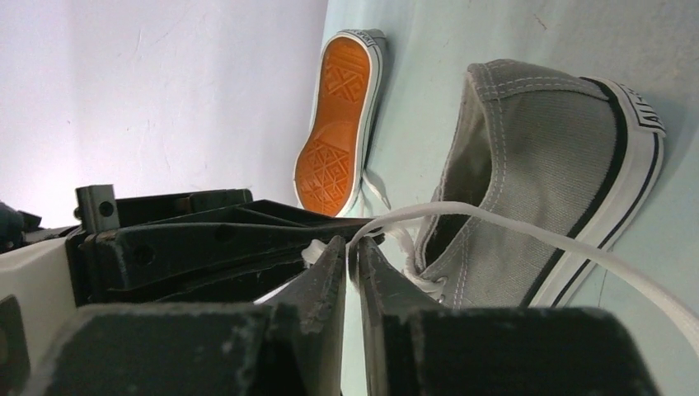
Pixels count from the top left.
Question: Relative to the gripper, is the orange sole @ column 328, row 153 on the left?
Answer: yep

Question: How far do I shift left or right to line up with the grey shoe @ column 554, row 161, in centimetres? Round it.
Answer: right by 8 cm

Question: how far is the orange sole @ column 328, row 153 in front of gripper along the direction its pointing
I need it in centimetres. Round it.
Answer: 23 cm

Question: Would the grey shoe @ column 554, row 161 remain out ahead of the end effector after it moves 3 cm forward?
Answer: nope

